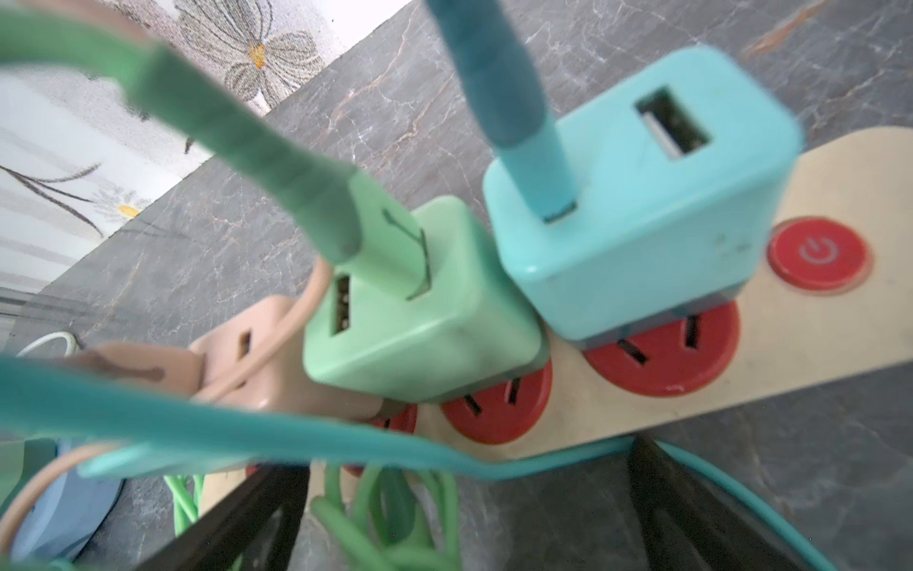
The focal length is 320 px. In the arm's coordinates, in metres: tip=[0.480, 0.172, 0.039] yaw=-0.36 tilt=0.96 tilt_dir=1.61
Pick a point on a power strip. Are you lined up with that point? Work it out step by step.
Power strip: pixel (815, 346)
Spot straight below the gripper: (495, 454)
Gap right in the image ≈ 0.092 m
Gap up in the image ≈ 0.028 m
Image right, in the arm's axes = (cos(yaw), sin(yaw)) = (cos(-0.36), sin(-0.36)) = (0.936, -0.352)
Image up, in the arm's axes = (-sin(yaw), cos(yaw)) = (0.352, 0.936)
Move = gap right × image right + gap up × image up = 0.092 × (0.936, -0.352) + 0.028 × (0.352, 0.936) = (0.096, -0.006) m
Goal = tip + move = (0.480, 0.172) + (0.096, -0.006) = (0.576, 0.166) m
Distance to move = √(0.096² + (-0.006)²) = 0.096 m
Lined up (within 0.02 m)? 0.096 ≥ 0.02, so no
